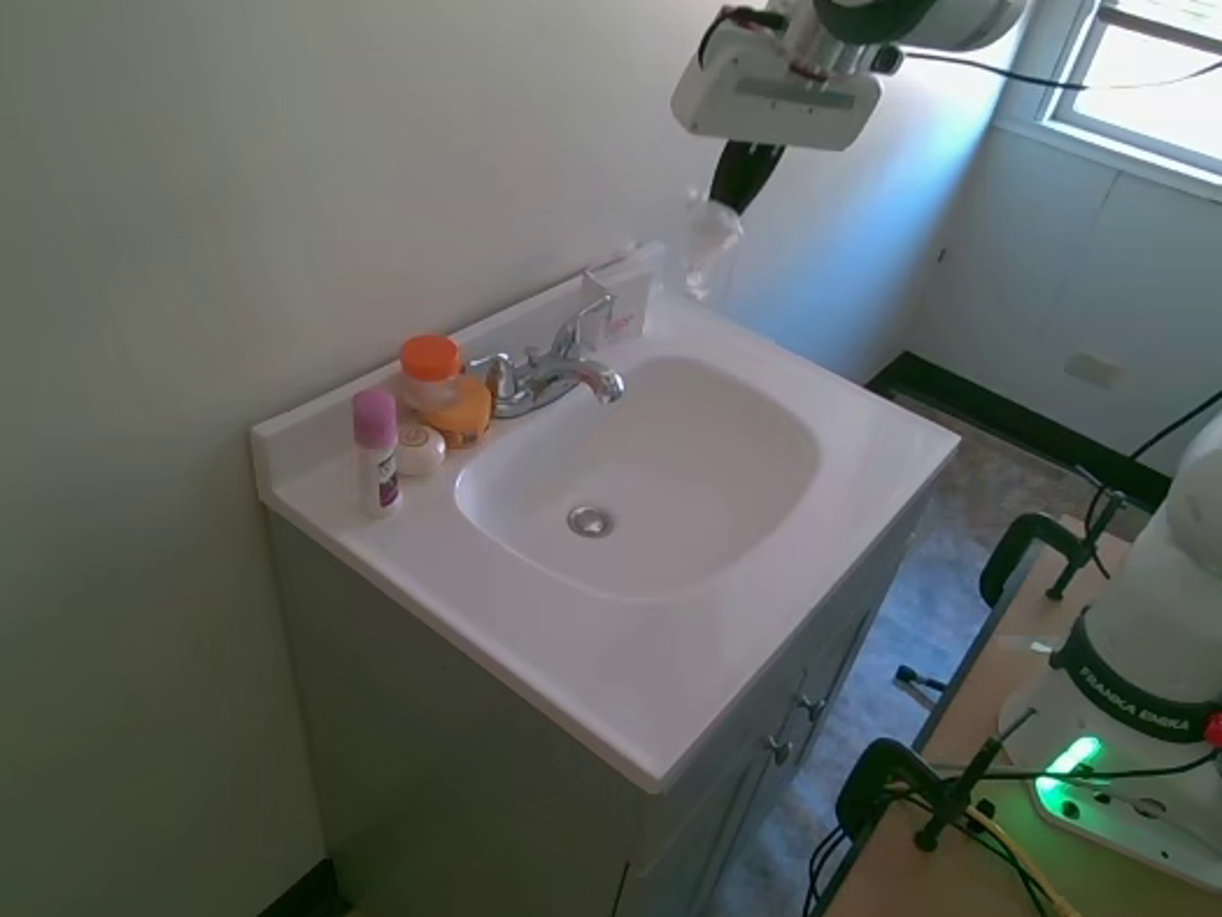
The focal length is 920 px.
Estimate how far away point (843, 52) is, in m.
0.736
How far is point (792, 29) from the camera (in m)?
0.729
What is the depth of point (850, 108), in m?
0.825
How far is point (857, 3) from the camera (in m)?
0.598
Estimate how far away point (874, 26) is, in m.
0.605
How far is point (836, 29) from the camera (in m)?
0.628
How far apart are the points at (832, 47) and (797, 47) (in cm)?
2.7
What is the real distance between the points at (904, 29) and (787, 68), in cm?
16.7
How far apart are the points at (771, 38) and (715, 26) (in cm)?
5.3
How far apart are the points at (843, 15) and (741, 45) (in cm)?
12.7
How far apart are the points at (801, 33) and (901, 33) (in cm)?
13.7
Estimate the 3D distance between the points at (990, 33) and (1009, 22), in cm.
1.5
